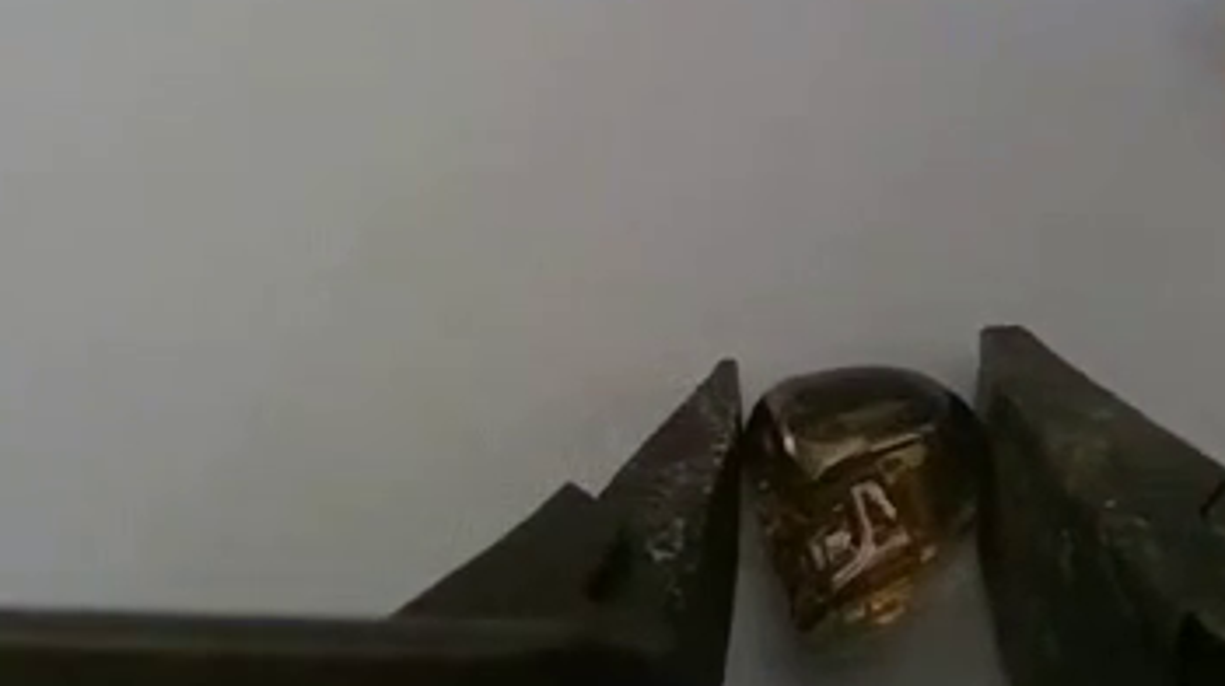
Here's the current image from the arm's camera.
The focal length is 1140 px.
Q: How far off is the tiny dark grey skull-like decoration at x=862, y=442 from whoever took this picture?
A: 3.4 inches
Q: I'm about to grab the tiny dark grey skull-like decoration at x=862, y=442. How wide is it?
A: 0.7 inches
